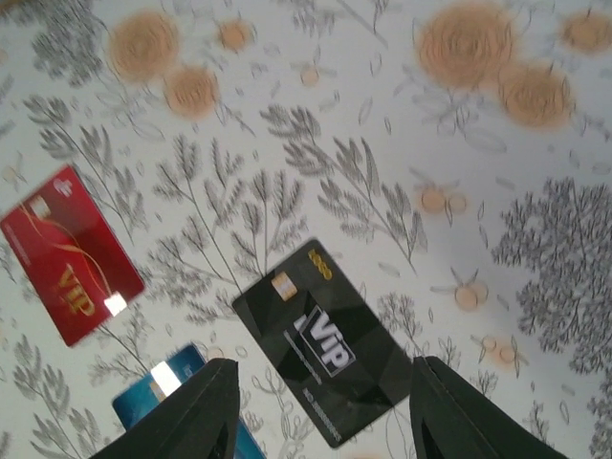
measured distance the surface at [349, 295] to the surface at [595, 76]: 15.3 cm
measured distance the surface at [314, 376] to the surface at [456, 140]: 13.1 cm
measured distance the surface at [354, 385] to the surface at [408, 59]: 16.0 cm
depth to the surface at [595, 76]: 18.4 cm
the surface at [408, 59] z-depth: 20.2 cm
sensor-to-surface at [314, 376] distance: 19.3 cm
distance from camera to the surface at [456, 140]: 19.3 cm
